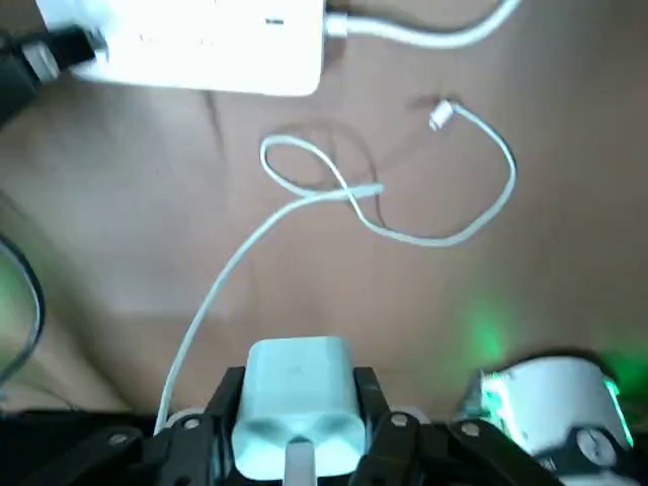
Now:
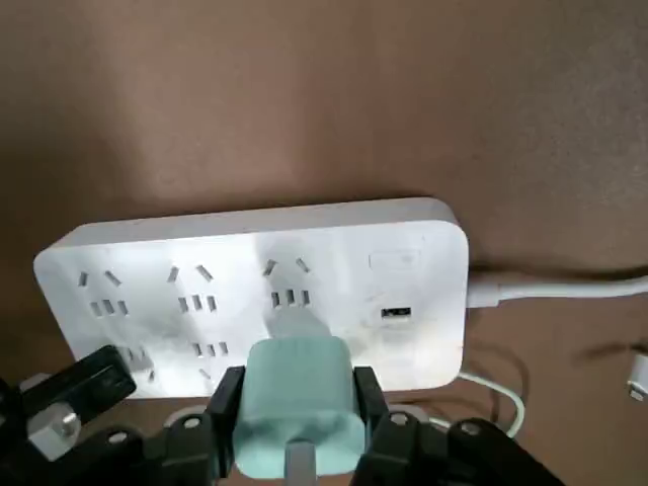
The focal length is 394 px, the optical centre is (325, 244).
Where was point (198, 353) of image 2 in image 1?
[140, 41]
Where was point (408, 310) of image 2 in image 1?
[282, 22]
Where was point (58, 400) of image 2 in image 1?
[41, 44]
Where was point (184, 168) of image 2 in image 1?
out of view
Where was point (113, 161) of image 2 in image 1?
out of view
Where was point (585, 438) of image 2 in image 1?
[412, 173]
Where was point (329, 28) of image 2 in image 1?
out of view
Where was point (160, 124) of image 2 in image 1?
out of view
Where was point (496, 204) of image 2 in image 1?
out of view
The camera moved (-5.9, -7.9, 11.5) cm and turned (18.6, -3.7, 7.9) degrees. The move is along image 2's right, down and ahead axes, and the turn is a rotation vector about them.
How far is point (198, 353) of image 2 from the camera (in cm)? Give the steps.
Match in image 1: (140, 41)
Lens distortion: small
Without the rotation = (140, 41) rotated by (-18.6, 3.7, -7.9) degrees = (171, 208)
Disparity in y = 208 - 353 = -145 px
Pixels from centre = 208 - 244 = -36 px
Depth = (focal length · move down - pixels from centre · move ahead) / disparity = (394 · (-7.9) - (-36) · 11.5) / (-145) = (-3112.6 - (-414)) / (-145) = -2698.6 / (-145) = 18.6 cm
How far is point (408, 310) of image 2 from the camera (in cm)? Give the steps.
Match in image 1: (282, 22)
Lens distortion: small
Without the rotation = (282, 22) rotated by (-18.6, 3.7, -7.9) degrees = (293, 175)
Disparity in y = 175 - 310 = -135 px
Pixels from centre = 175 - 244 = -69 px
Depth = (focal length · move down - pixels from centre · move ahead) / disparity = (394 · (-7.9) - (-69) · 11.5) / (-135) = (-3112.6 - (-793.5)) / (-135) = -2319.1 / (-135) = 17.2 cm
